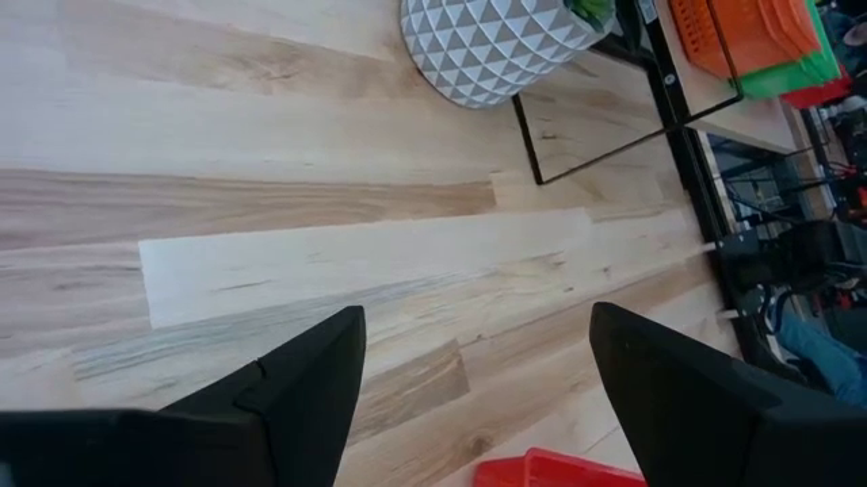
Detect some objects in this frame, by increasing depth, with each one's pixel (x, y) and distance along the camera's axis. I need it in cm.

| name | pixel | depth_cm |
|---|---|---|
| white geometric plant pot | [476, 53] | 33.1 |
| orange plastic basket | [752, 45] | 34.1 |
| green plastic basket | [820, 68] | 41.0 |
| red plastic bin | [812, 96] | 49.7 |

